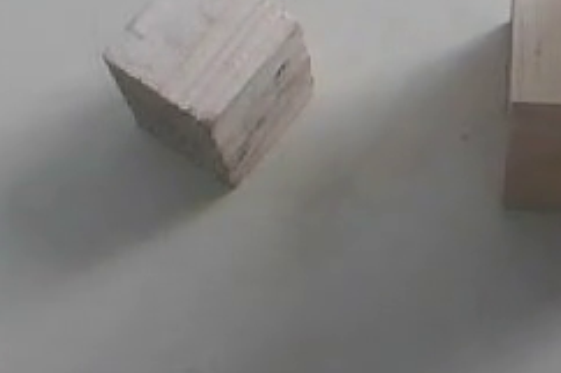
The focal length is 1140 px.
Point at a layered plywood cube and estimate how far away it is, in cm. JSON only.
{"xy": [212, 68], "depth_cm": 38.2}
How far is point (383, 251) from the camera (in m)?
0.401
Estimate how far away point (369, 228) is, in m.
0.405
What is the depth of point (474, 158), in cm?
41.3
